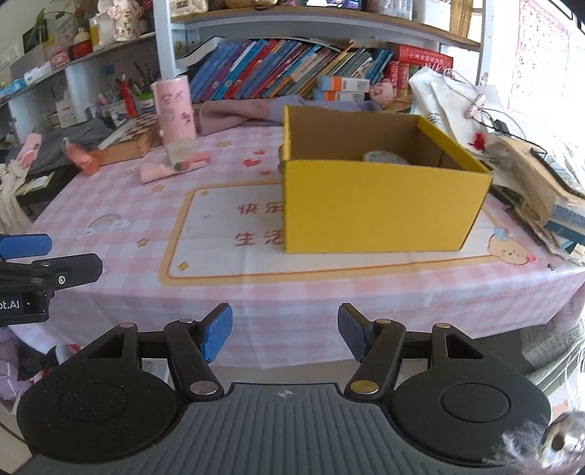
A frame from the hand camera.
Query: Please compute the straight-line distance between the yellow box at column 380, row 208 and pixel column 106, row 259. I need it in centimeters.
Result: ~33.7 centimeters.
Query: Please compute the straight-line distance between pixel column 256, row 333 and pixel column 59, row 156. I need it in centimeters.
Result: ~68.4 centimeters.
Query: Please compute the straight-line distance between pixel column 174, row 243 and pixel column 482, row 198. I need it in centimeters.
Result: ~37.4 centimeters.
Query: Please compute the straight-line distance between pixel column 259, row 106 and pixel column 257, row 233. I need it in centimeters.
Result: ~42.8 centimeters.
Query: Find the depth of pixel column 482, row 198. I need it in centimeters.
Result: ~24.6 centimeters.
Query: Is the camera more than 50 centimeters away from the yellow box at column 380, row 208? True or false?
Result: False.
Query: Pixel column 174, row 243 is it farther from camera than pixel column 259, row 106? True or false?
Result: False.
